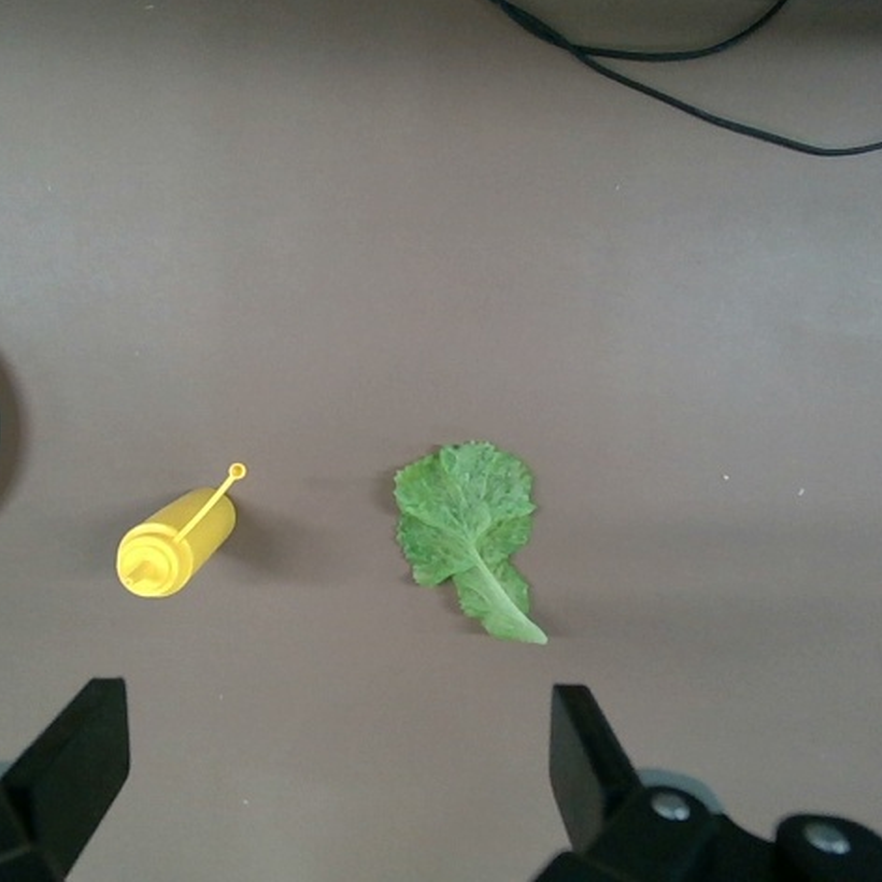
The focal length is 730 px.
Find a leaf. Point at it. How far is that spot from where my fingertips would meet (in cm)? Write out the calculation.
Where the fingertips would meet: pixel (346, 700), depth ≈ 16.4 cm
Leaf: pixel (466, 503), depth ≈ 57.1 cm
Forward = object depth − fingertip depth = 57.1 − 16.4 = 40.7 cm
Right of the fingertips ≈ 6.8 cm
Down from the fingertips ≈ -0.7 cm
Total distance = √(forward² + right² + down²) = √(40.7² + 6.8² + (-0.7)²) = 41.3 cm
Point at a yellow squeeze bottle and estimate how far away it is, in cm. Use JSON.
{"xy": [161, 550], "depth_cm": 43.7}
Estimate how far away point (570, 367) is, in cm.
57.9
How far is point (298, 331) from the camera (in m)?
0.572
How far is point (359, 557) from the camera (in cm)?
59.5
